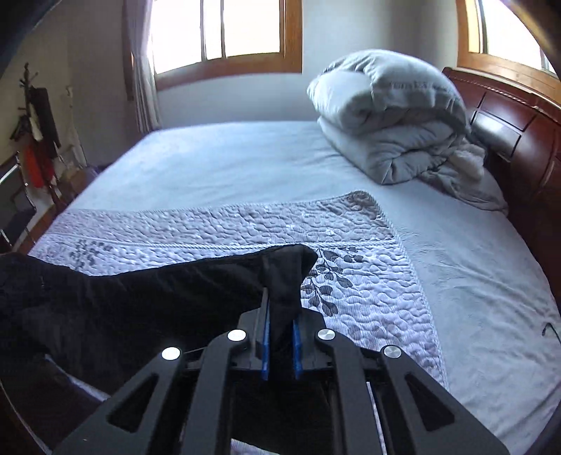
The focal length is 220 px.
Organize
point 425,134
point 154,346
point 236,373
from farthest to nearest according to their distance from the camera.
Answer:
1. point 425,134
2. point 154,346
3. point 236,373

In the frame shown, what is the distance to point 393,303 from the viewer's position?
0.315 m

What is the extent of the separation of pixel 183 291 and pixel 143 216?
19.97 inches

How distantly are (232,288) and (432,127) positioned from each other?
886 millimetres

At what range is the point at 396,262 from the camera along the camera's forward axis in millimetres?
382

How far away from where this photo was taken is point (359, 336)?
0.280 m

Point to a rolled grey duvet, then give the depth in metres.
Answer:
(396, 116), 0.610 metres

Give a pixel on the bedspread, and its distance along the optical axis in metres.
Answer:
[351,245], 0.428 metres

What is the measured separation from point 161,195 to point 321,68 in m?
1.690

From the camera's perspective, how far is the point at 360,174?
69.2 centimetres

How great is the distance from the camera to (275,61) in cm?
137.9

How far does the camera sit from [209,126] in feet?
3.956

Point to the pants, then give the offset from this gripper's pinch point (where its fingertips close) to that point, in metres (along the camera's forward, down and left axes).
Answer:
(140,298), offset (0.036, 0.019, 0.131)

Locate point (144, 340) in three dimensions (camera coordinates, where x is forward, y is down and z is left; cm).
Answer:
(15.1, 9.3, 12.3)

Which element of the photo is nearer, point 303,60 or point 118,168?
point 118,168

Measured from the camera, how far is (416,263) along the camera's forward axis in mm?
378

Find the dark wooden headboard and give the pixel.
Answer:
(519, 133)

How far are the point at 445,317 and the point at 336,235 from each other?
0.287 metres

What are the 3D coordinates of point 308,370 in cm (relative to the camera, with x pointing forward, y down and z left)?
(6.2, 4.4, -0.9)

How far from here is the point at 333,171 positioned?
0.704 metres

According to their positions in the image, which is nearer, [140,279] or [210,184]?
[140,279]
